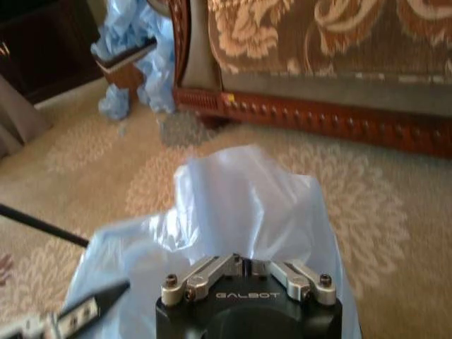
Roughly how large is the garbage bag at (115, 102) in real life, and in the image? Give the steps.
True span ≈ 13.7 cm
Opposite edges: (103, 98), (128, 107)
Span in pixels = sqrt((128 - 103)^2 + (107 - 98)^2) = 27 px
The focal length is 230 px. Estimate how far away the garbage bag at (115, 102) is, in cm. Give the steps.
Depth = focal length * true span / span in pixels = 230 * 13.7 / 27 = 116.7 cm
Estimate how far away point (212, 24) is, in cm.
67.7
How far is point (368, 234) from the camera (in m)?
0.60
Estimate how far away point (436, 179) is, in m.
0.65
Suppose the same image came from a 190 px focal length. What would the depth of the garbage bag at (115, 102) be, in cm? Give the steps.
Depth = focal length * true span / span in pixels = 190 * 13.7 / 27 = 96.4 cm
